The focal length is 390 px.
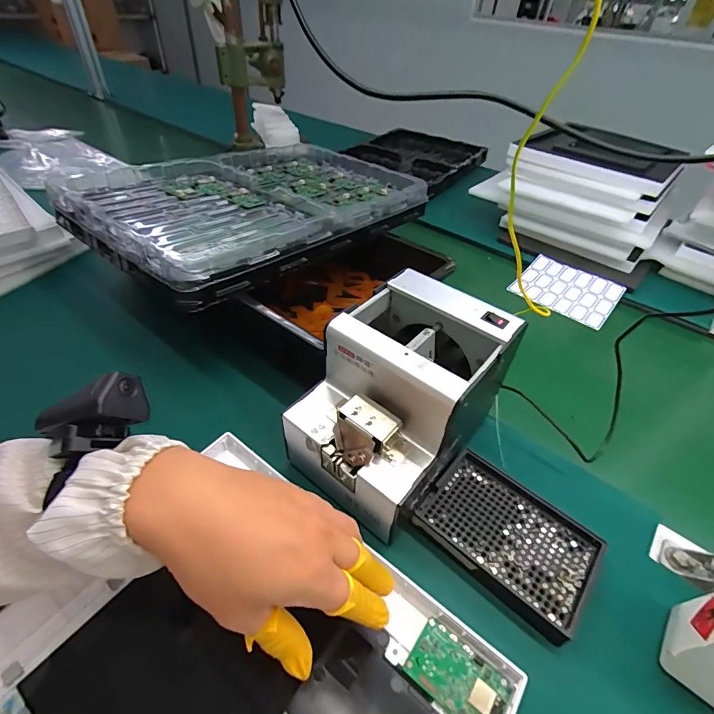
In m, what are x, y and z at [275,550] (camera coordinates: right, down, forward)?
(-0.042, 0.101, 0.205)

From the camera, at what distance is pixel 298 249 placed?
51.3 cm

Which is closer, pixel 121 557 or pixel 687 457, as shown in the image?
pixel 121 557

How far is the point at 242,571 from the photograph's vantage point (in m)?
0.202

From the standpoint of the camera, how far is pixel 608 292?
67.9 centimetres

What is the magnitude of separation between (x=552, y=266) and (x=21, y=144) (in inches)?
63.18

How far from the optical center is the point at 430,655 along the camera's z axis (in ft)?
0.907

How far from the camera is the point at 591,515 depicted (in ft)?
1.248

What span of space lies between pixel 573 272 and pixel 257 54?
1.211 meters

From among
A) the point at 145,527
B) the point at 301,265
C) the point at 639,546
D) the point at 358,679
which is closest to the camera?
the point at 145,527

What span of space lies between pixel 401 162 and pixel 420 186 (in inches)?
24.50

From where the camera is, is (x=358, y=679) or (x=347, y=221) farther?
(x=347, y=221)

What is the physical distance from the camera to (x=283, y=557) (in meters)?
0.206

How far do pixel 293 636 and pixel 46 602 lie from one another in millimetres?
201

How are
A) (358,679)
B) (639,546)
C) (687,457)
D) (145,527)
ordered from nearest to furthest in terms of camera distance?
(145,527) → (358,679) → (639,546) → (687,457)

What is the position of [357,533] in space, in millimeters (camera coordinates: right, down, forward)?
(0, 118, 262)

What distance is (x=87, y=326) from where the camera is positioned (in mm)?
613

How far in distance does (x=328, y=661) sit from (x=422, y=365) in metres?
0.216

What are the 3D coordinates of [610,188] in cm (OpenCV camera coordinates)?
(42.9, -28.6, 66.5)

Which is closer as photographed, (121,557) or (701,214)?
(121,557)

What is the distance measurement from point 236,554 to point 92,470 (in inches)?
3.56

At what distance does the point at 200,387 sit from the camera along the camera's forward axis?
491mm

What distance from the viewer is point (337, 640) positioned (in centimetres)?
28.0
